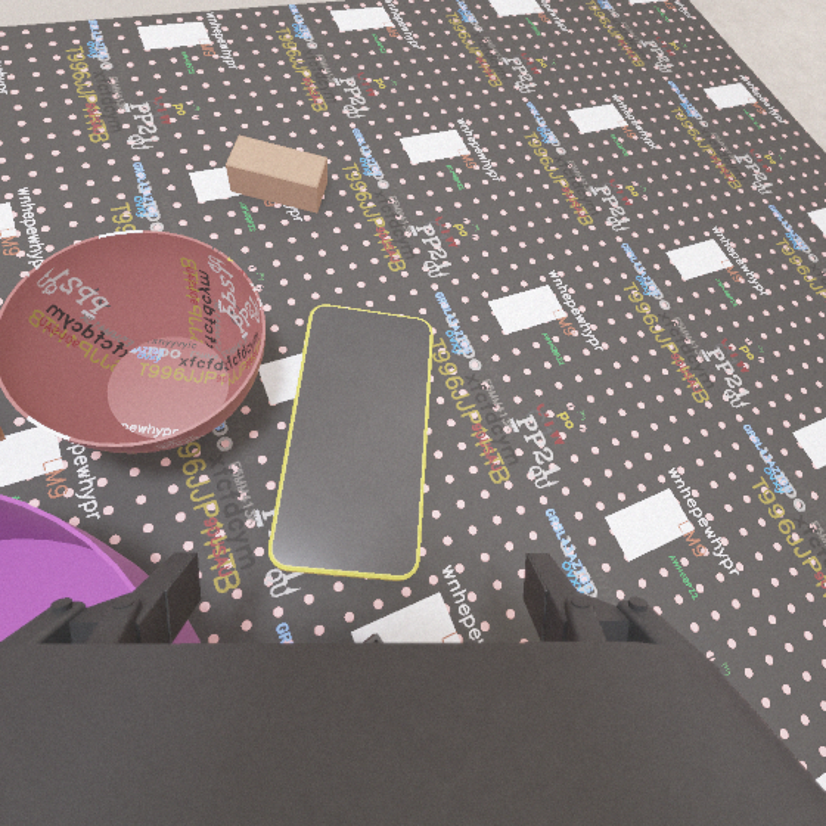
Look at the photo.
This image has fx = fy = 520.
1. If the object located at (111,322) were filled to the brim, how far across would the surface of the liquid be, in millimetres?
109 mm
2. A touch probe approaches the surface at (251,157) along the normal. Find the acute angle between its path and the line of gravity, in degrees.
0 deg
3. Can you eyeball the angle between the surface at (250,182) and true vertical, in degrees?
0 deg
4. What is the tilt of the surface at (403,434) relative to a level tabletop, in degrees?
0 deg
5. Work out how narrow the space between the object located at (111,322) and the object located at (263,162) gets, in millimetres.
97 mm
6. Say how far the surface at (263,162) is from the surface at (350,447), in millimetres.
196 mm
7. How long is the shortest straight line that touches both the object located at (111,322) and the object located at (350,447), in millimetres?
29 mm
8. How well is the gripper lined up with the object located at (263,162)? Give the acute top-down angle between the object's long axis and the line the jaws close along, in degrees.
10 deg
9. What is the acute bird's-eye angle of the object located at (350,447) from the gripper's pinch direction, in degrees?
86 deg
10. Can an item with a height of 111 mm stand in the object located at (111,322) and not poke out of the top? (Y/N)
N
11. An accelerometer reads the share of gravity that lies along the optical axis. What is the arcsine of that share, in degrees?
65 deg
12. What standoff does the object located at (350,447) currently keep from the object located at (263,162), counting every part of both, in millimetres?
78 mm
